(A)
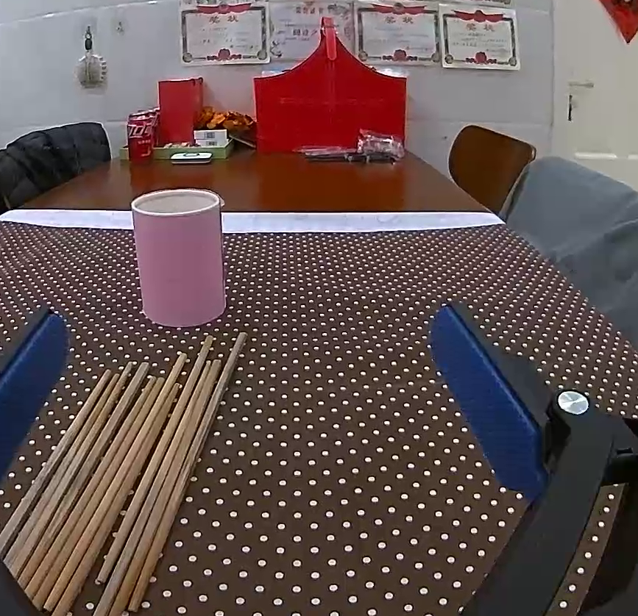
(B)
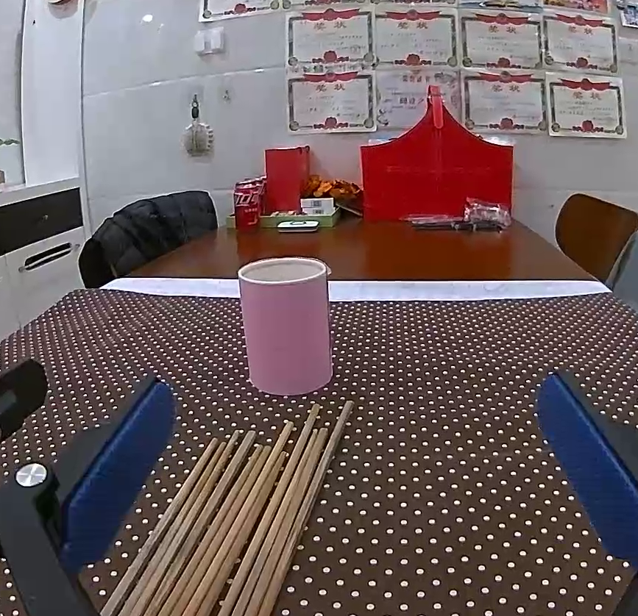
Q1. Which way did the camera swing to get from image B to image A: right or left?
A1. right

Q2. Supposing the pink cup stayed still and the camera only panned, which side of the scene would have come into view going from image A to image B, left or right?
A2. left

